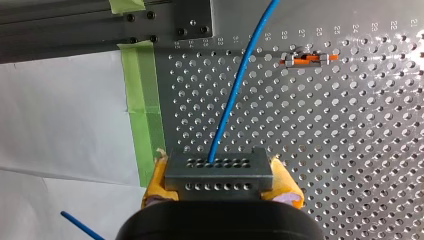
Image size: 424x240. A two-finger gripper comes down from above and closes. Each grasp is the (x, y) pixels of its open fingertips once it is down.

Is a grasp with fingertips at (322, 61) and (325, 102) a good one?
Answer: No

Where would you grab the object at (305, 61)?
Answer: [[303, 79], [306, 38]]

